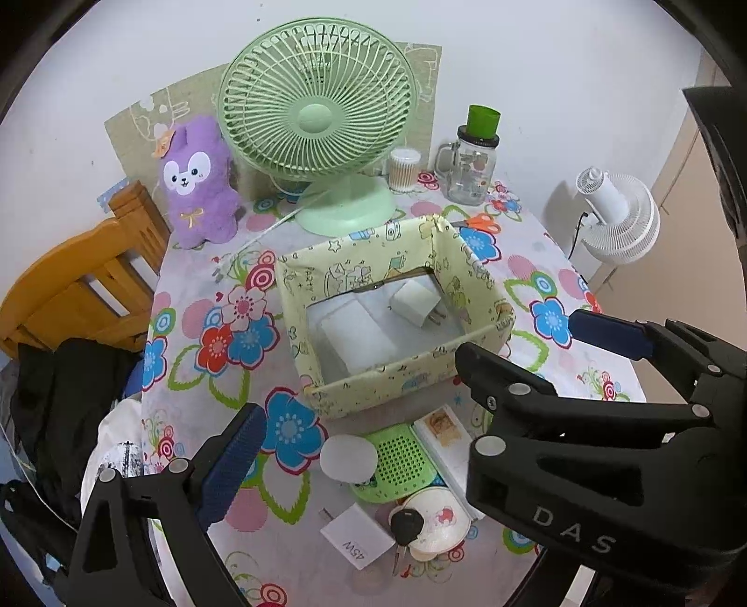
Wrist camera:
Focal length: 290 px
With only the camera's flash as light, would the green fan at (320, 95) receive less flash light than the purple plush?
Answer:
No
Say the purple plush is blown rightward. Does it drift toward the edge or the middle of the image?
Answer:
The middle
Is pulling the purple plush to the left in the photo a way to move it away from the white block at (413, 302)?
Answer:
Yes
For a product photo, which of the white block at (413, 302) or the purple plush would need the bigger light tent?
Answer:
The purple plush
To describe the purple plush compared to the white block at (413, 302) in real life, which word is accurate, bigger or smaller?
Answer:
Bigger
